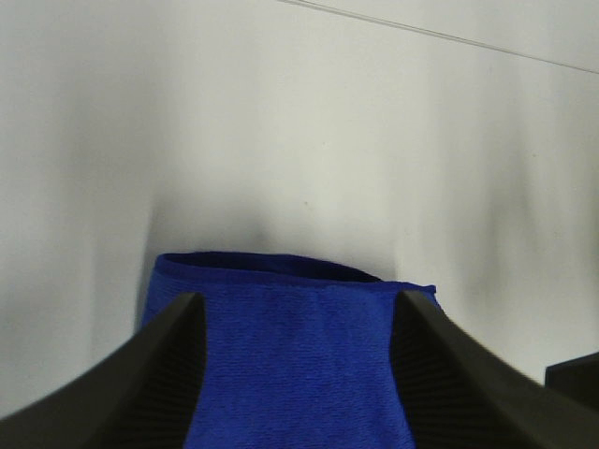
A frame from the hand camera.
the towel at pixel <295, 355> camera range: 224 millimeters
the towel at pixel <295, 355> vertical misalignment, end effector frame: down 76 millimeters
